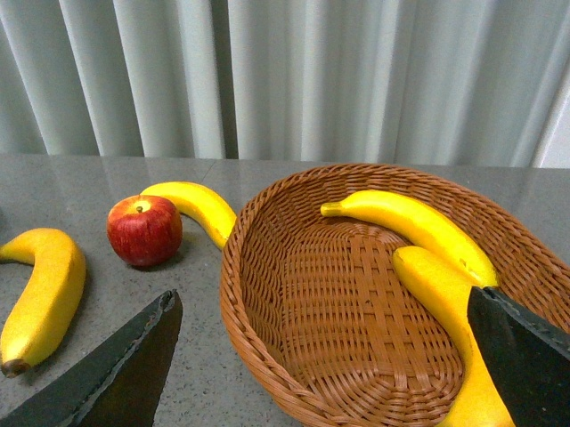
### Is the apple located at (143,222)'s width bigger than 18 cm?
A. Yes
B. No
B. No

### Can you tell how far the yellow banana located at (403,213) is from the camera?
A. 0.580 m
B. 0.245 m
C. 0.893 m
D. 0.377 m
D. 0.377 m

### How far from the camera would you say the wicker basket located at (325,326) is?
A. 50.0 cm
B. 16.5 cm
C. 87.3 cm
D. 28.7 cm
D. 28.7 cm

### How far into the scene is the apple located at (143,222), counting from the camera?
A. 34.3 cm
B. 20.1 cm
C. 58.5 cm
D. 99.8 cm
A. 34.3 cm

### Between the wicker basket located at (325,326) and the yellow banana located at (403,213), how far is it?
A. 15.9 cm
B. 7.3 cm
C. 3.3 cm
A. 15.9 cm

